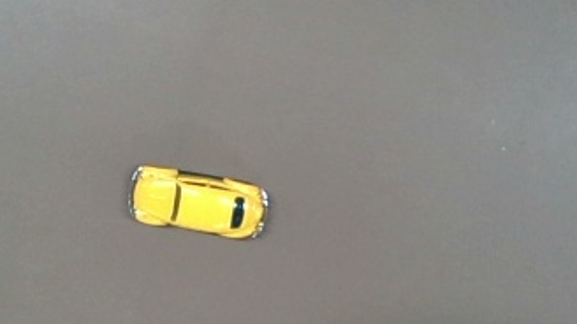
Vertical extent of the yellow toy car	3.5 cm
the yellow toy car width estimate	4.5 cm
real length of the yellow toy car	10.9 cm
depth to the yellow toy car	54.3 cm
